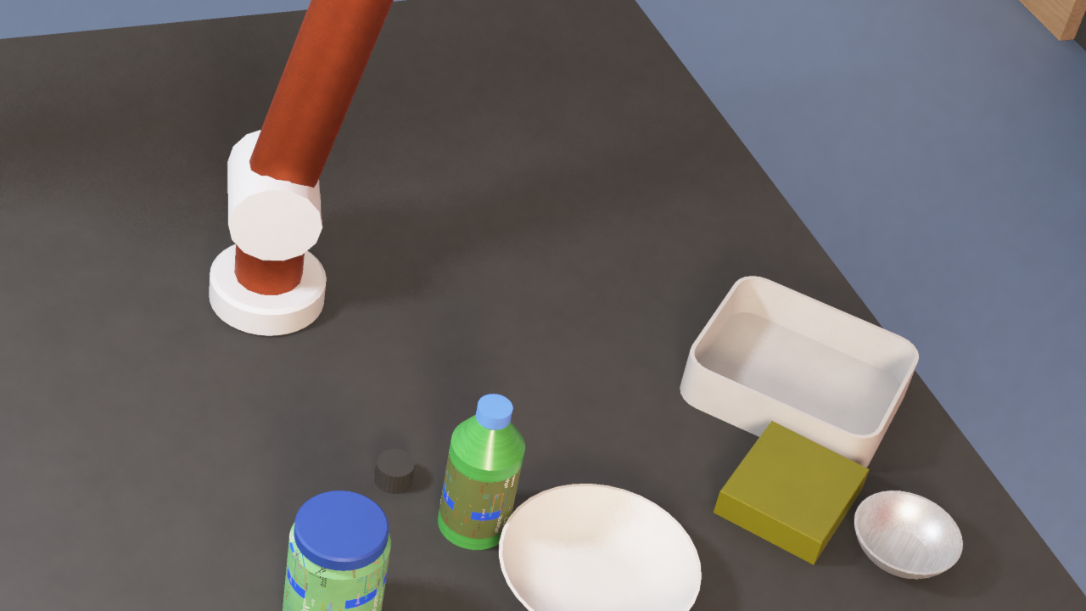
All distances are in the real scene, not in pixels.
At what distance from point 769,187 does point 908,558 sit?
553 millimetres

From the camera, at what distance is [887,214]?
3.19m

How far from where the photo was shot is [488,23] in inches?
90.42

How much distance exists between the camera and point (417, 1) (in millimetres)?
2310

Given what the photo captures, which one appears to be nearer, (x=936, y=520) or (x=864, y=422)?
(x=936, y=520)

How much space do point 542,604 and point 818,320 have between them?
483 millimetres

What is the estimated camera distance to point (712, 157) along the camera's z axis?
2.16 meters

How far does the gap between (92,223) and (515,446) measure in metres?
0.57

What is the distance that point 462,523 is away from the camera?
5.384 ft

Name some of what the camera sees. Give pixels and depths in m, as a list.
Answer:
- jar [338, 555]: 1.481 m
- bottle [481, 476]: 1.599 m

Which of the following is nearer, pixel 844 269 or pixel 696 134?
pixel 696 134

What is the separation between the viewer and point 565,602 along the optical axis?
162.7 centimetres

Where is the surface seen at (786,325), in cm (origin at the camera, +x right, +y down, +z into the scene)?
(25.2, 2.1, 194.6)

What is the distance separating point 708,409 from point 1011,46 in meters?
2.07

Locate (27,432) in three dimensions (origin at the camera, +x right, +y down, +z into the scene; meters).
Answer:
(-0.463, 0.114, 1.685)

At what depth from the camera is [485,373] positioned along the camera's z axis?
72.12 inches

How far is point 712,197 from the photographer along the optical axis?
2102 millimetres

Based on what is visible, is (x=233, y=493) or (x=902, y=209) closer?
(x=233, y=493)
